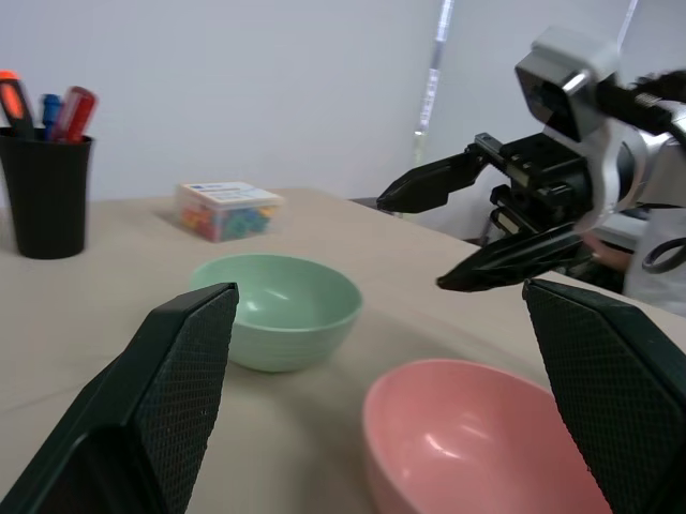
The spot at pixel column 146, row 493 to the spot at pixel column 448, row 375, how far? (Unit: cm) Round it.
Approximately 23 cm.
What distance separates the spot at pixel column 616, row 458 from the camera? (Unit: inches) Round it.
Depth: 3 in.
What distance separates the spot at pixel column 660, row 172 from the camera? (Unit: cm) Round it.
Roughly 24 cm from the viewpoint.
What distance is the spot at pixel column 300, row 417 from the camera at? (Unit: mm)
277 mm, roughly.
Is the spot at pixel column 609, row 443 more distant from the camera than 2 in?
Yes
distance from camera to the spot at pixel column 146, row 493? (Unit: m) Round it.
About 0.06 m.
